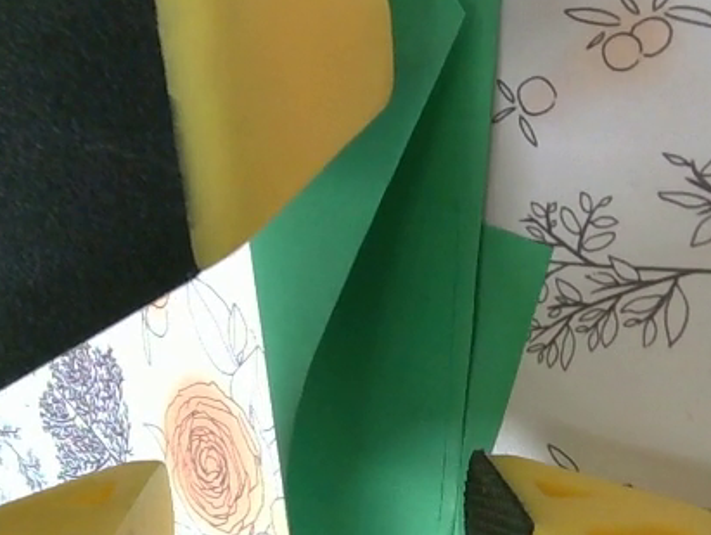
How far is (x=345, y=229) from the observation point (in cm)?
11.3

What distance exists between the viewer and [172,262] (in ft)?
0.195

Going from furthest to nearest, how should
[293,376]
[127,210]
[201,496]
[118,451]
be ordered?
[118,451], [201,496], [293,376], [127,210]

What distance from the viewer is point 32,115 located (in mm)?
50

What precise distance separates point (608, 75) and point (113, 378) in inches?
5.84

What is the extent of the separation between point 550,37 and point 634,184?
0.94 inches

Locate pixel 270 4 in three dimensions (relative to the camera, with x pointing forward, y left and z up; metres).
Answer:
(0.062, 0.008, 0.025)

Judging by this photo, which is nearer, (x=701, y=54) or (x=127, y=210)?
(x=127, y=210)

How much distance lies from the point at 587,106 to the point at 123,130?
2.56 inches

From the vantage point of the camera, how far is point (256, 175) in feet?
0.210

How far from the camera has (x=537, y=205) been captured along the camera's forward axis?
0.099 metres

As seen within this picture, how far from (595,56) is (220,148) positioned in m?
0.058

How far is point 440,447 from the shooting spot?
11.3cm

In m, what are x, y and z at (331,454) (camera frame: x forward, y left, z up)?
(0.125, 0.005, -0.034)

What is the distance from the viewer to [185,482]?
16.6 cm

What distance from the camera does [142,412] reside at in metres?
0.175

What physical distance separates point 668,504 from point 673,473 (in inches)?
0.66

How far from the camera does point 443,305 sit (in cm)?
10.9

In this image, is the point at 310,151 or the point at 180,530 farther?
the point at 180,530

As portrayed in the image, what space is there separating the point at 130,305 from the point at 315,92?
0.097ft

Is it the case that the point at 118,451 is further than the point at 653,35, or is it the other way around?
the point at 118,451

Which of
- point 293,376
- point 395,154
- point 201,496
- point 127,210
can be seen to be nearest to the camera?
point 127,210

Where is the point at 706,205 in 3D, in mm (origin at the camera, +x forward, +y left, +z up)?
(85, -43, 8)
